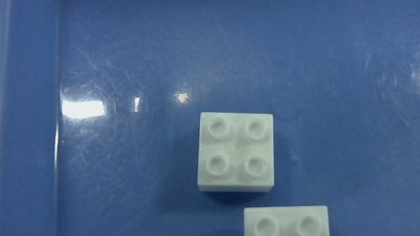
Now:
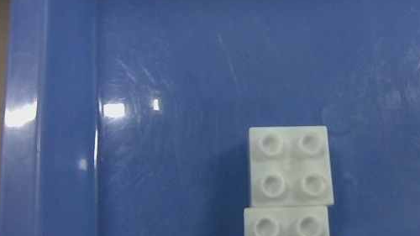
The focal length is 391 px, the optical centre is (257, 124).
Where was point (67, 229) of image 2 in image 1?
[26, 205]
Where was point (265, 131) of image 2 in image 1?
[214, 116]
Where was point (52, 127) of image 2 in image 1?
[12, 110]
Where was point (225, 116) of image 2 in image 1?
[180, 103]
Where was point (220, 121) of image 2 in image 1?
[175, 107]
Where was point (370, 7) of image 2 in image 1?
[321, 2]
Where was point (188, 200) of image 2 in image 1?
[143, 180]
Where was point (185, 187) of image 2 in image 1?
[140, 168]
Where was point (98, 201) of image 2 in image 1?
[58, 180]
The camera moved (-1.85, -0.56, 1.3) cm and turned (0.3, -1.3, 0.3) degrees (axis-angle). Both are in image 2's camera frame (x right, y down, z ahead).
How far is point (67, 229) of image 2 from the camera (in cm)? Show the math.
Same point in image 1: (26, 205)
Lens distortion: small
Without the rotation = (26, 205) rotated by (-0.3, 1.3, -0.3) degrees = (38, 207)
Parallax in x = 38 − 67 = -29 px
Pixels from centre = 38 − 257 = -219 px
Depth = (focal length × move right − pixels from centre × move ahead) / parallax = (391 × (-1.85) − (-219) × 1.3) / (-29) = (-723.35 − (-284.7)) / (-29) = -438.65 / (-29) = 15.1 cm
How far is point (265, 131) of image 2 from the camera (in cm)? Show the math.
Same point in image 1: (214, 116)
Lens distortion: small
Without the rotation = (214, 116) rotated by (-0.3, 1.3, -0.3) degrees = (223, 118)
Parallax in x = 223 − 265 = -42 px
Pixels from centre = 223 − 257 = -34 px
Depth = (focal length × move right − pixels from centre × move ahead) / parallax = (391 × (-1.85) − (-34) × 1.3) / (-42) = (-723.35 − (-44.2)) / (-42) = -679.15 / (-42) = 16.2 cm
